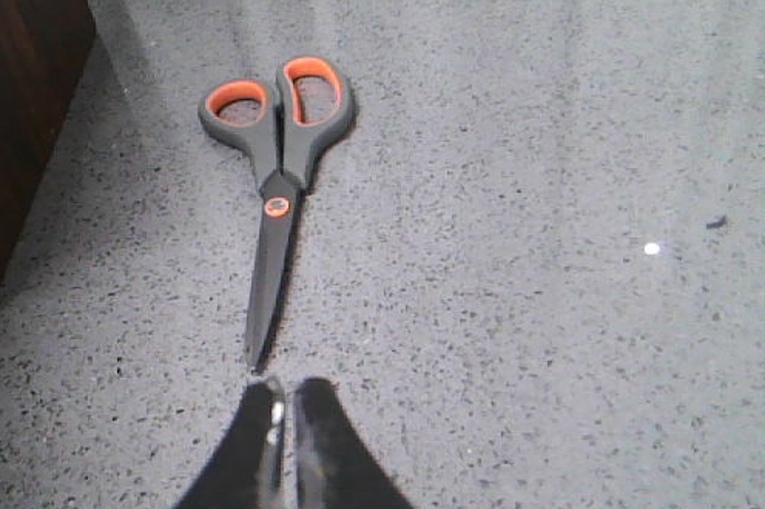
> how far is the hand from the scissors near 281,170 at the finger tips
A rough figure will do. Write numbers in words.
Nine inches
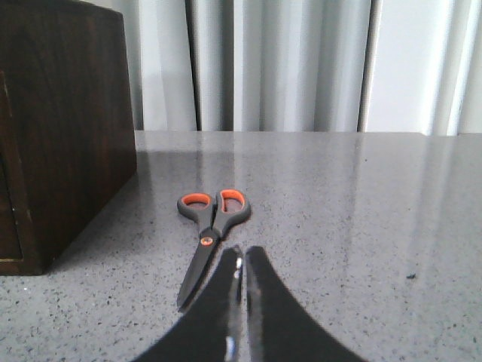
> how far is the hand from the scissors near 210,219 at the finger tips
A rough figure will do. Write numbers in words.
Ten inches
